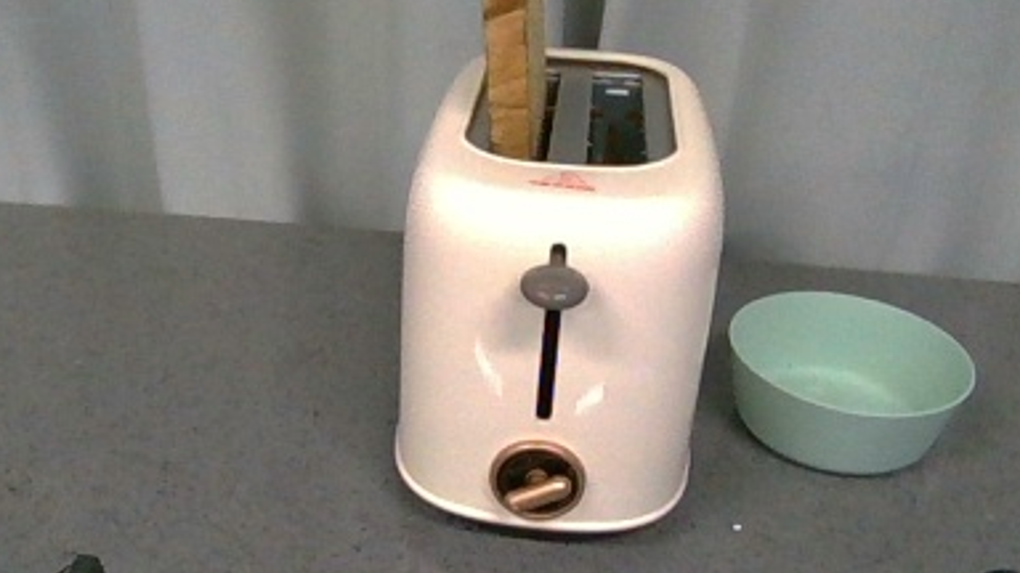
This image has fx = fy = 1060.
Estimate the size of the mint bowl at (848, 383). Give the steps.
Physical span: about 11.6 cm
Edge pixels: (734, 383), (973, 383)
Span in pixels = 973 - 734 = 239 px
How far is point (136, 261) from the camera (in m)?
0.73
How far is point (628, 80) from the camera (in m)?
0.55
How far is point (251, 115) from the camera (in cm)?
74.4
